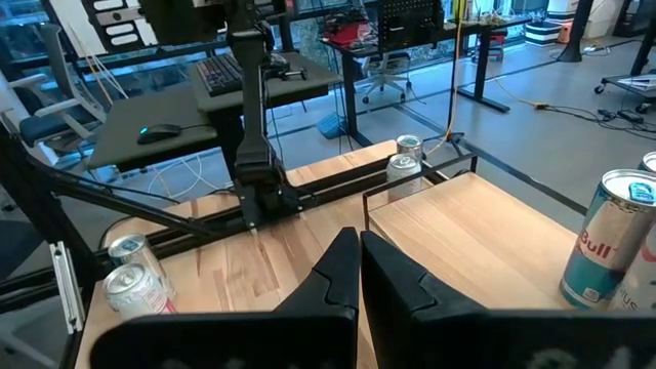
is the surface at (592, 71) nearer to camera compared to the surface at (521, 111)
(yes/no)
No
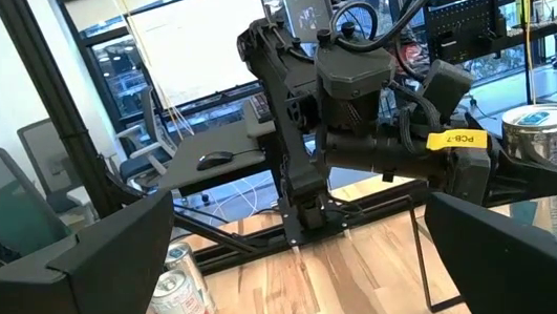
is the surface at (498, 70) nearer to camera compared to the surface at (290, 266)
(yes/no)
No
